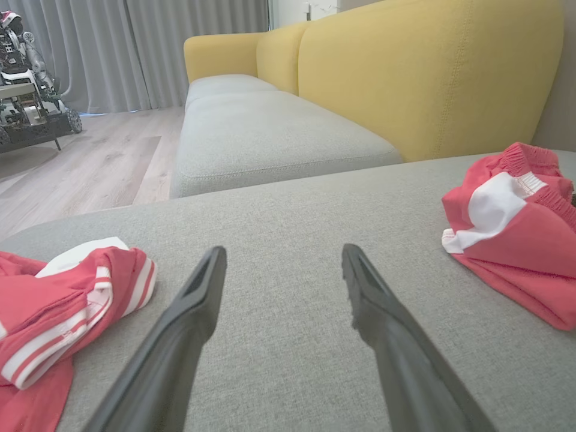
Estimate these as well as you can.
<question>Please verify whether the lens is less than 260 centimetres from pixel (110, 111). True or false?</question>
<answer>false</answer>
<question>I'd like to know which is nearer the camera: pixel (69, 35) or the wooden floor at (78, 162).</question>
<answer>the wooden floor at (78, 162)</answer>
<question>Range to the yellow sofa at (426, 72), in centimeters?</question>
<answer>64.5 centimetres</answer>
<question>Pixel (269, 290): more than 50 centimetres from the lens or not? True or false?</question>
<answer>false</answer>
